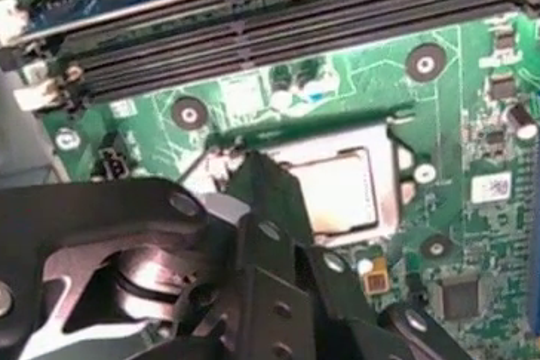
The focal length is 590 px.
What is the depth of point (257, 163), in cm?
16.1
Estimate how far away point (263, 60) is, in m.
0.175
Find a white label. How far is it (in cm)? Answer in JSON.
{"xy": [490, 188], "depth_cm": 20.5}
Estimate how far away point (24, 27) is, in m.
0.155
